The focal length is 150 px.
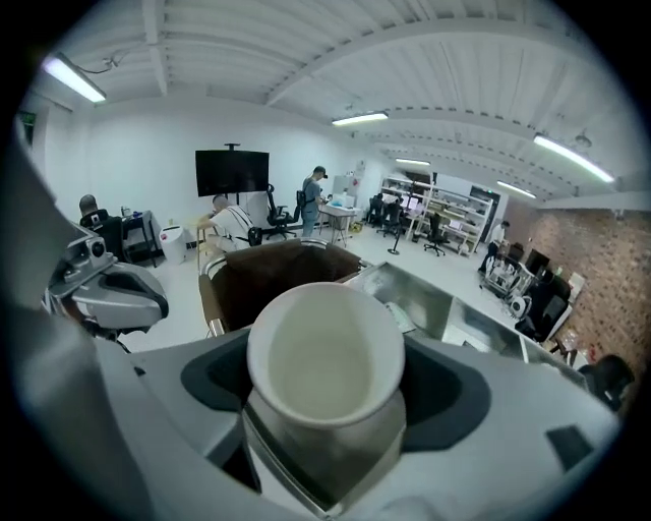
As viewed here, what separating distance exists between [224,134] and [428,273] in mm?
4480

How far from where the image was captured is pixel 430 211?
3.746m

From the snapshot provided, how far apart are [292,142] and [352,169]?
72.17 inches

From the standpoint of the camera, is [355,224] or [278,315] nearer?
[278,315]

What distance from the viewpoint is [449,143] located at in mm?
2360

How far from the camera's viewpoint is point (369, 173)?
4272mm

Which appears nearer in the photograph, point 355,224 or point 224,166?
point 224,166

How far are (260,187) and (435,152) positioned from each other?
4.324 metres

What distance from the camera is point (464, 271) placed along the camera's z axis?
9.036ft

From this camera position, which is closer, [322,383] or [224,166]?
[322,383]

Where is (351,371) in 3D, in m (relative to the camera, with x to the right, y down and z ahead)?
(0.017, 0.077, 0.089)

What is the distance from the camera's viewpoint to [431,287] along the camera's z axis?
13.37 inches

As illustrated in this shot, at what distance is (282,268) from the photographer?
21.96 inches

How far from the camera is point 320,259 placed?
58.2 centimetres

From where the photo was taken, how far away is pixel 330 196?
11.769 feet

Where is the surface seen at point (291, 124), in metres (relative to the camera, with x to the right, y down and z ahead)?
(-0.710, -2.760, 2.537)

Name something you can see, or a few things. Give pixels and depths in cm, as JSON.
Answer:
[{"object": "white paper cup", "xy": [326, 351], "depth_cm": 9.7}]

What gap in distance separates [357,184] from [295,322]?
13.348 feet
